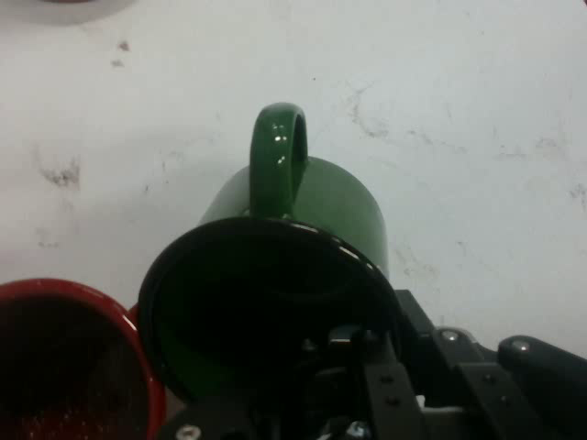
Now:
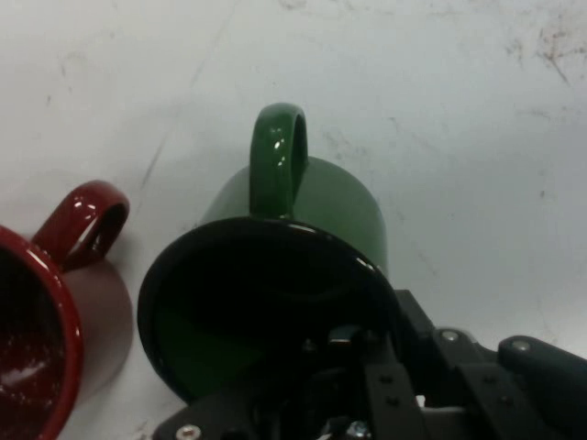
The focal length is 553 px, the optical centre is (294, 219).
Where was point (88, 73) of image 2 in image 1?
[187, 170]
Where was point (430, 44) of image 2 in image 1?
[501, 180]
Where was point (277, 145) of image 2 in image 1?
moved
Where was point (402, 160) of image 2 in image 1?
[468, 283]
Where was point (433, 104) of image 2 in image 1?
[501, 235]
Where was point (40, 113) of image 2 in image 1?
[139, 199]
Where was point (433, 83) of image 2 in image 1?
[502, 215]
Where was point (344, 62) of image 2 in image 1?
[419, 187]
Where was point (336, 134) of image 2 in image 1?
[406, 250]
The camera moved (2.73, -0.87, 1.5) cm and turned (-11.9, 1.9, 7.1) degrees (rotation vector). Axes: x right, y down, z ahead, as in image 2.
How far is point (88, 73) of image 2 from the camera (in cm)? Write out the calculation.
Same point in image 1: (187, 170)
Lens distortion: small
With the camera's turn undone = (187, 170) rotated by (11.9, -1.9, -7.1) degrees = (150, 66)
Disparity in x = 150 - 88 = 62 px
Pixels from centre = 150 - 294 = -144 px
Depth = (focal length * move right - pixels from centre * move ahead) / disparity = (553 * 2.73 - (-144) * 1.5) / 62 = (1509.69 - (-216)) / 62 = 1725.69 / 62 = 27.8 cm
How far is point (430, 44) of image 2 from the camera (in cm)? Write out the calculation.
Same point in image 1: (501, 180)
Lens distortion: small
With the camera's turn undone = (501, 180) rotated by (11.9, -1.9, -7.1) degrees = (475, 37)
Disparity in x = 475 - 430 = 45 px
Pixels from centre = 475 - 294 = 181 px
Depth = (focal length * move right - pixels from centre * move ahead) / disparity = (553 * 2.73 - 181 * 1.5) / 45 = (1509.69 - 271.5) / 45 = 1238.19 / 45 = 27.5 cm
